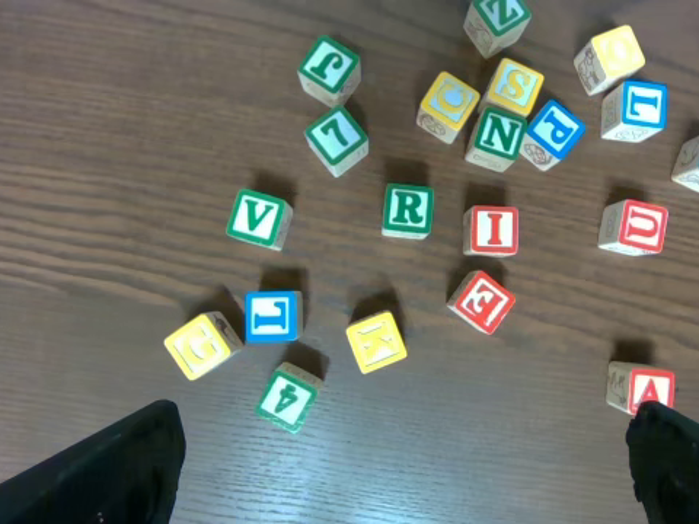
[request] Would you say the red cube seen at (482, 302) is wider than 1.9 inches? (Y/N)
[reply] N.
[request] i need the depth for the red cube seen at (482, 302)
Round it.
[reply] 30 centimeters.
